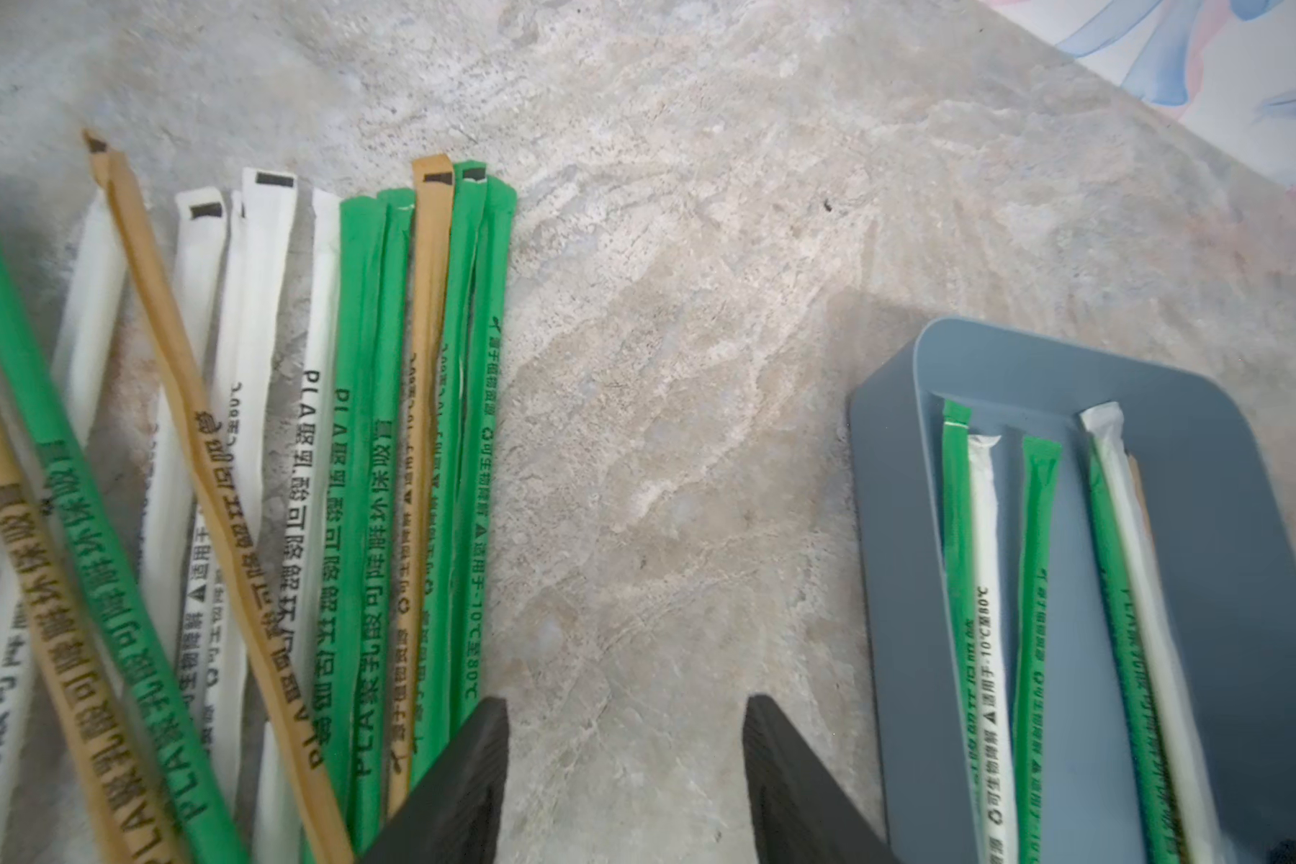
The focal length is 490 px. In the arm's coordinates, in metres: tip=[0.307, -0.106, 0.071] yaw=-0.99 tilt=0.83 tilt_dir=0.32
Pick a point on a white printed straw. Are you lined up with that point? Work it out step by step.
White printed straw: at (94, 349)
Going straight down, the gripper lands at: (578, 675)
Offset right in the picture ≈ -0.141 m
Offset up in the picture ≈ 0.083 m
Picture right, in the arm's axes = (cos(yaw), sin(yaw)) = (cos(-0.99), sin(-0.99)) = (0.549, -0.836)
Picture up, in the arm's axes = (-sin(yaw), cos(yaw)) = (0.836, 0.549)
Move = offset right × picture right + offset up × picture up = -0.141 × (0.549, -0.836) + 0.083 × (0.836, 0.549) = (-0.008, 0.163) m
Target = tip + move = (0.307, -0.106) + (-0.008, 0.163) = (0.299, 0.057) m
Length of the move = √((-0.008)² + 0.163²) = 0.163 m
Lined up (within 0.02 m)? 0.163 ≥ 0.02, so no
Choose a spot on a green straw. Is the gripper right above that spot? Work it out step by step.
Green straw: at (104, 568)
Going straight down, the gripper lands at: (578, 675)
Offset right in the picture ≈ -0.118 m
Offset up in the picture ≈ 0.027 m
Picture right, in the arm's axes = (cos(yaw), sin(yaw)) = (cos(-0.99), sin(-0.99)) = (0.549, -0.836)
Picture up, in the arm's axes = (-sin(yaw), cos(yaw)) = (0.836, 0.549)
Move = offset right × picture right + offset up × picture up = -0.118 × (0.549, -0.836) + 0.027 × (0.836, 0.549) = (-0.042, 0.113) m
Target = tip + move = (0.307, -0.106) + (-0.042, 0.113) = (0.265, 0.007) m
Length of the move = √((-0.042)² + 0.113²) = 0.121 m
Lined up (within 0.02 m)? 0.121 ≥ 0.02, so no
